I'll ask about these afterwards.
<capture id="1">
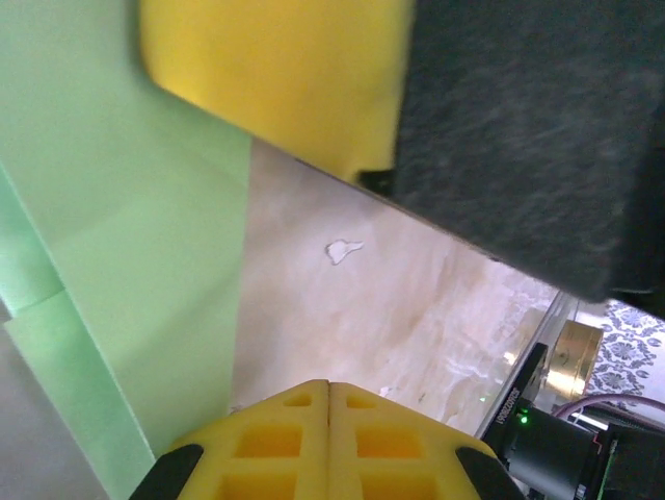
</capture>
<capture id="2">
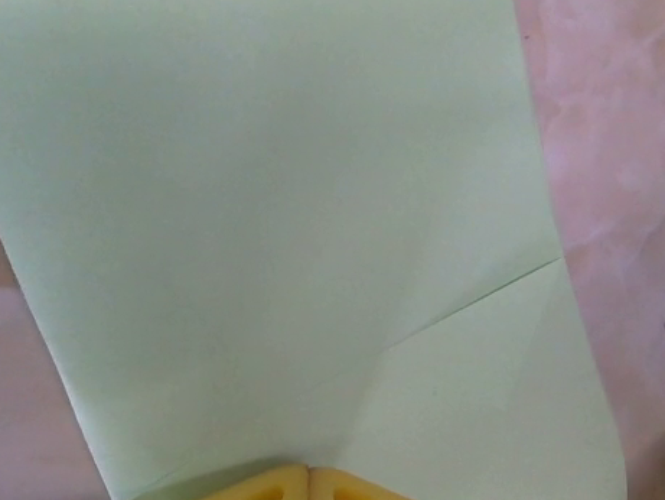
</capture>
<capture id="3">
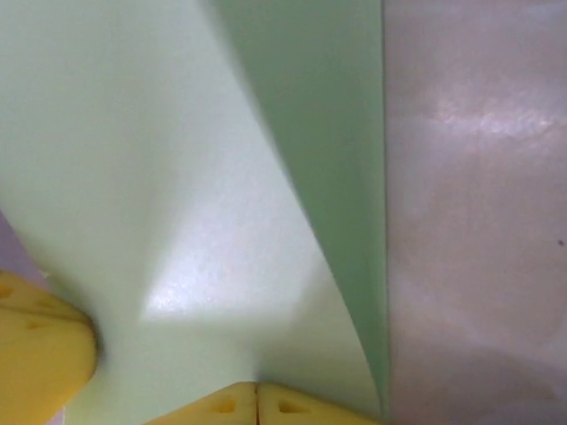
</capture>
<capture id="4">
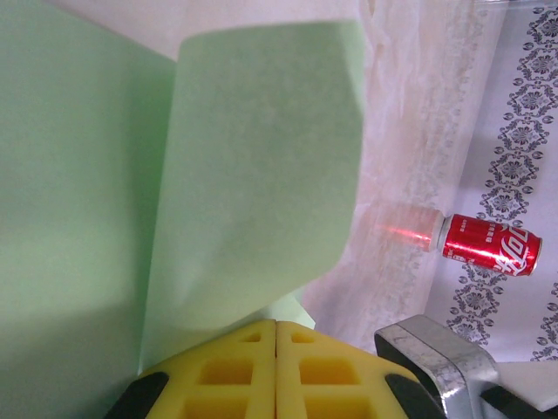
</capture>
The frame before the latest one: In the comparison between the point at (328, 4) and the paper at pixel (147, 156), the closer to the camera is the point at (328, 4).
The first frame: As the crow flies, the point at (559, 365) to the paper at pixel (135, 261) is 54.9 centimeters.
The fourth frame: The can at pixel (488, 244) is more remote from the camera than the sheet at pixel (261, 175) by 39.3 centimeters.
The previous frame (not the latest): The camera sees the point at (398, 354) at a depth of 7.3 centimeters.
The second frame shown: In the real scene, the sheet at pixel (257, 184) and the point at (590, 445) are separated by 9.8 centimeters, point to point.
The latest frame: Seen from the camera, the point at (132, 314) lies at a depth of 6.0 centimeters.
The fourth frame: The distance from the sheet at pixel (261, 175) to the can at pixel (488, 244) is 49.1 centimeters.
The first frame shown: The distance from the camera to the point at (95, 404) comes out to 6.6 centimeters.
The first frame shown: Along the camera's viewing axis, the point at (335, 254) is 11.1 centimeters out.
